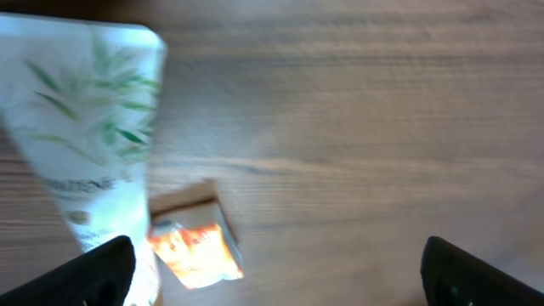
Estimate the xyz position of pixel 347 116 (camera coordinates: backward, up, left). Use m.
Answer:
(-0.195, 0.026, -0.052)

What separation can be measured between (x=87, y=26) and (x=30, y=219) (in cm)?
14.5

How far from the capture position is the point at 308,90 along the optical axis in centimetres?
17.4

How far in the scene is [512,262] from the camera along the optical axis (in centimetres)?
48.7

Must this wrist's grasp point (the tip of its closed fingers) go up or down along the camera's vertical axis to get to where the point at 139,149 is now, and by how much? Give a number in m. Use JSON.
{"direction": "up", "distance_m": 0.036}

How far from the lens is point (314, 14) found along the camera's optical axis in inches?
5.77

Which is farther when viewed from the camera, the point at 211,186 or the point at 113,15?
the point at 211,186

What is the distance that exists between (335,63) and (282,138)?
60 mm

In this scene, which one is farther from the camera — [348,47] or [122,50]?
[348,47]

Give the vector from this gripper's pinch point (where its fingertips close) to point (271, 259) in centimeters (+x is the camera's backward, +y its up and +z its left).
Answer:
(-19.0, -7.6, 0.0)

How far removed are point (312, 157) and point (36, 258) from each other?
219 millimetres

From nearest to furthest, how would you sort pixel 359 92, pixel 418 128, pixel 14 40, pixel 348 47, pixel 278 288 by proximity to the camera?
pixel 14 40
pixel 348 47
pixel 359 92
pixel 418 128
pixel 278 288

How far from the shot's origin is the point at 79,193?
0.12m

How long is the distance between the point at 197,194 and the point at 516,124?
0.29 metres

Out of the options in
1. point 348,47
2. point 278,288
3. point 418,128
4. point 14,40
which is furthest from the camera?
point 278,288

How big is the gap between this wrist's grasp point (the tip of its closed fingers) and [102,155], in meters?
0.09

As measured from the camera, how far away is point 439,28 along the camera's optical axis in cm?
17.0

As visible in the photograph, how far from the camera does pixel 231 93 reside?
0.534 ft

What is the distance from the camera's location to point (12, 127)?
0.378 ft

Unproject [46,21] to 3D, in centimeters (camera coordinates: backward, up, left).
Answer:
(-10.8, 5.2, 8.9)

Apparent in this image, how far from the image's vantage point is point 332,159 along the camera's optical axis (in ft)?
0.71

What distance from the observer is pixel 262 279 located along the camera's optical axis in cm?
30.5

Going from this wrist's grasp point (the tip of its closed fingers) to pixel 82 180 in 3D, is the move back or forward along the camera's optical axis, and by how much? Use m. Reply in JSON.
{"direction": "forward", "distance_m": 0.028}

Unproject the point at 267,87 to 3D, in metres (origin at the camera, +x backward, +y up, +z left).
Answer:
(-0.166, 0.039, 0.003)

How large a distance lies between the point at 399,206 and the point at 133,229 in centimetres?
24.6

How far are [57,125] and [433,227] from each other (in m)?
0.37
